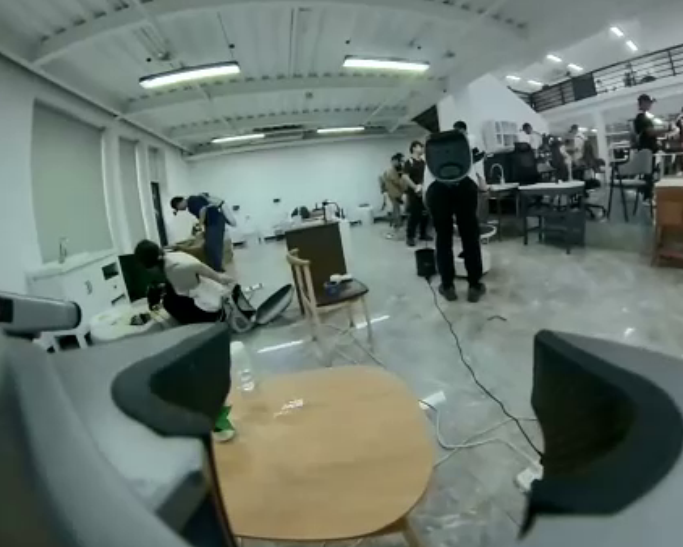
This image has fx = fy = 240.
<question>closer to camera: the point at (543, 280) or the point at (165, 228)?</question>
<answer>The point at (543, 280).</answer>
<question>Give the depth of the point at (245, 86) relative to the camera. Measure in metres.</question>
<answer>Around 2.84m.</answer>
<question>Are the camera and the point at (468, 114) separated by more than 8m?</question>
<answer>No.</answer>
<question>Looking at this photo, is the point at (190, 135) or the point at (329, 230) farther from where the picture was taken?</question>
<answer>The point at (190, 135).</answer>
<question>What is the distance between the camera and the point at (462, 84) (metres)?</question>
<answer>Around 2.98m.</answer>
